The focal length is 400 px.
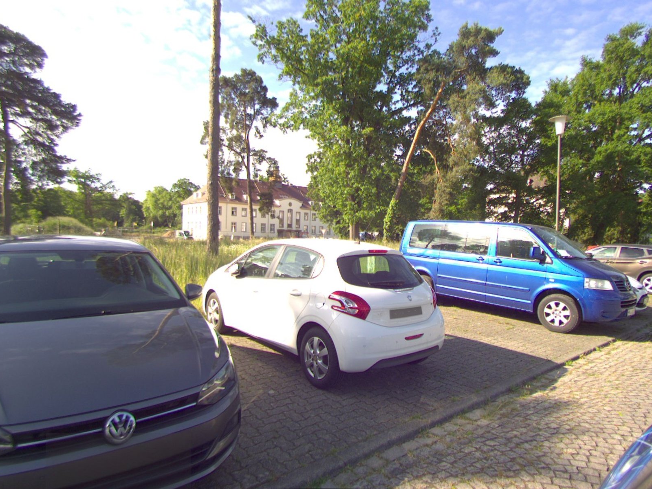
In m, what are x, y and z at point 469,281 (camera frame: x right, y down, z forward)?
(3.04, 0.75, 8.60)

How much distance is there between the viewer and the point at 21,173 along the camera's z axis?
38.0 meters

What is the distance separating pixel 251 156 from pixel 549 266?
159 ft

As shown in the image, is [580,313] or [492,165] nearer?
[580,313]

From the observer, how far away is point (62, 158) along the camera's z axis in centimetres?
3986

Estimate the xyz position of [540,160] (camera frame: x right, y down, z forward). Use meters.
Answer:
(24.32, -9.21, 45.95)

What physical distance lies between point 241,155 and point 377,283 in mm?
48369

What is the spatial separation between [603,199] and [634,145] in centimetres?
638

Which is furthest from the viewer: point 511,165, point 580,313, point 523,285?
point 511,165

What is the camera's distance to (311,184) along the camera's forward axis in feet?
232

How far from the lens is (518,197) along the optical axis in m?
45.8

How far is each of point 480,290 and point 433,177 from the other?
30.0m

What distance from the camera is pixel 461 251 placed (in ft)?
28.9

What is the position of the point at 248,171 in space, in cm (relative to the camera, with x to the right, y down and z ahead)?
(-956, -871, 5012)

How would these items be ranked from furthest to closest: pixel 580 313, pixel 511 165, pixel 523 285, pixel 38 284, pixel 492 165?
pixel 492 165 > pixel 511 165 > pixel 523 285 > pixel 580 313 > pixel 38 284

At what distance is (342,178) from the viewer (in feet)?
135

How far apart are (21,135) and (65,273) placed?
4380cm

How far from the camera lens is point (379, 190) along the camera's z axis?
41.3 m

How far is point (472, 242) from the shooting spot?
28.5ft

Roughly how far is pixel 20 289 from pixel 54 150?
45.2m

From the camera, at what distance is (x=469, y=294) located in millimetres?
8633

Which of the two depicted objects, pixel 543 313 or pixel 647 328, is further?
pixel 647 328

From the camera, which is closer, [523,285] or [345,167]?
[523,285]
